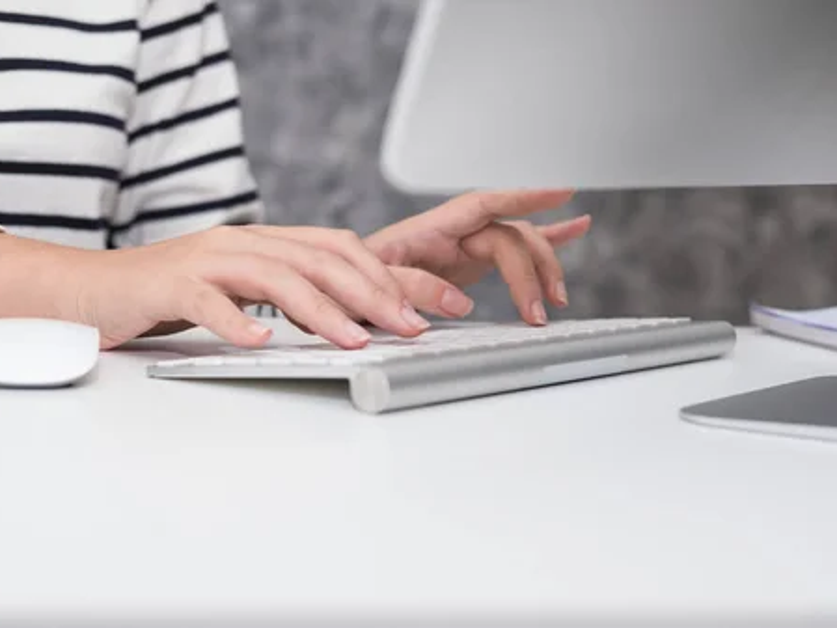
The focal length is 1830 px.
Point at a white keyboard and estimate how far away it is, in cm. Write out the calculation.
Pixel: (468, 358)
Endpoints: (155, 375), (731, 341)
Apparent span = sqrt((731 - 155)**2 + (375 - 341)**2) = 577 px
Actual span ~ 29.4 cm
Distance from the camera = focal length * actual span / apparent span = 1830 * 29.4 / 577 = 93.2 cm
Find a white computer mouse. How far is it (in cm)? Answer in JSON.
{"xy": [27, 351], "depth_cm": 92.2}
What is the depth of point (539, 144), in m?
0.80
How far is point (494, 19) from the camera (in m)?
0.78
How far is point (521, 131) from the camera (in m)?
0.80
